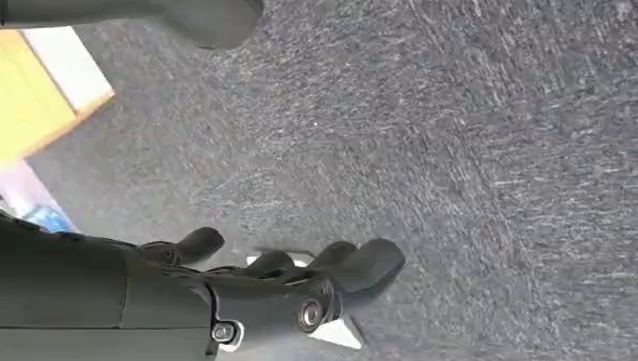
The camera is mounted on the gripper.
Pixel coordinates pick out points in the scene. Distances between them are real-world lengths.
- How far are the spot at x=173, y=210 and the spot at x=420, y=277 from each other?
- Somewhere around 87.1 centimetres.
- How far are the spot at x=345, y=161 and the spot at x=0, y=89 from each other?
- Somewhere around 91.3 centimetres.
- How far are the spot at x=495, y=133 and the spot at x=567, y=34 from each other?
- Somewhere around 17.7 centimetres.
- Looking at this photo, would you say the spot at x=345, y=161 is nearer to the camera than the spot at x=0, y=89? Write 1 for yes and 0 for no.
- 1
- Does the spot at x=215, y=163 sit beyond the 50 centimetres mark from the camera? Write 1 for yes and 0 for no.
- 1
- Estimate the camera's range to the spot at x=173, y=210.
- About 154.5 centimetres.
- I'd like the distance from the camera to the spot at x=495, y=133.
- About 73.8 centimetres.
